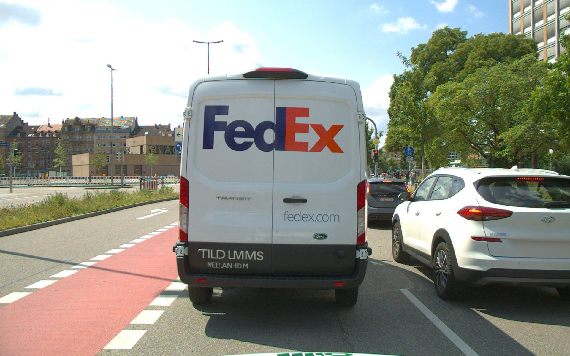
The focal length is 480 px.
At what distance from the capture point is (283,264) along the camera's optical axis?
469 cm

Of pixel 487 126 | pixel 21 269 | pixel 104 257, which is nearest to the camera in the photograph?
pixel 21 269

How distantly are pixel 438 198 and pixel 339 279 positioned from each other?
3100 mm

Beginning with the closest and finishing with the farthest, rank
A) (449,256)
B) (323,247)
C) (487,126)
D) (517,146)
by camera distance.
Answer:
1. (323,247)
2. (449,256)
3. (517,146)
4. (487,126)

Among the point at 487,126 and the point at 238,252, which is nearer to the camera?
the point at 238,252

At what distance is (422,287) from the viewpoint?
6717 mm

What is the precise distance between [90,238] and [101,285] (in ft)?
16.5

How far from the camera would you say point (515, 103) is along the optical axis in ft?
93.9

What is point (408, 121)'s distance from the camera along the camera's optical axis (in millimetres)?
19873

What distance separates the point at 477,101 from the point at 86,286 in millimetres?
32309

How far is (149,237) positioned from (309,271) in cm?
763

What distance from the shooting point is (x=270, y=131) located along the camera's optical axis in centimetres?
484

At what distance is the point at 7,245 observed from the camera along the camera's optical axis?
991cm

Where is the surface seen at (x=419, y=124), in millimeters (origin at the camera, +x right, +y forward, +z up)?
(5454, 20076, 2017)

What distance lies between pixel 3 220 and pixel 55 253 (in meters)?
4.86

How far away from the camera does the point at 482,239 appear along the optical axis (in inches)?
214

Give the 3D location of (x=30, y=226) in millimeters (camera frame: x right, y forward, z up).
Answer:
(-6640, 12258, -1262)

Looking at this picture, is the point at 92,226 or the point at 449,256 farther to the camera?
the point at 92,226

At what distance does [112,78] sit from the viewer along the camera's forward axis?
5240cm

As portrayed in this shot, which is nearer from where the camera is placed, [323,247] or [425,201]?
[323,247]

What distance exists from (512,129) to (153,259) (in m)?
24.9

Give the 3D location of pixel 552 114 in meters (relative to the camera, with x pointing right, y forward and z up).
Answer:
(9.59, 17.46, 2.10)

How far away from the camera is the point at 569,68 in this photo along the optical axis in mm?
17418
